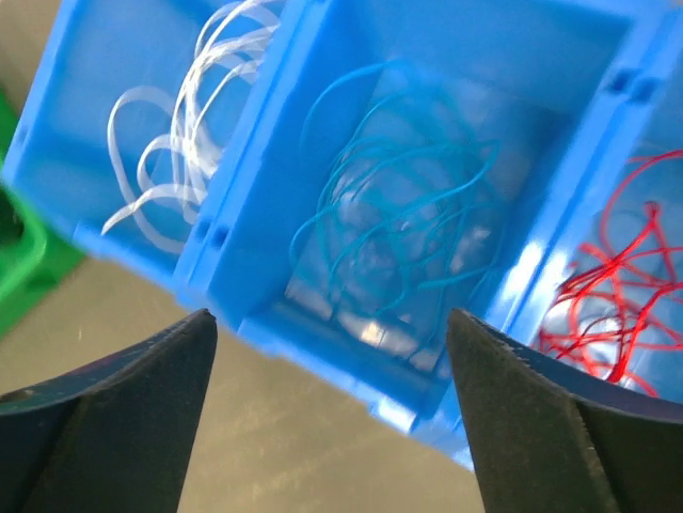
Operator: At what distance from the camera does the point at <276, 126> appear in inches? Spell it out.
Robot: eight inches
Operator: Tell me which of the point at <33, 143> and the point at <174, 441> is more distant from the lens.
Robot: the point at <33, 143>
Operator: How far does the point at <192, 100> lie from the point of view of this shot in inches? Spell it out.
Robot: thirteen inches
Operator: Guess how far the point at <530, 487> is from the lens. Use inches. Spell it out.
Robot: three inches
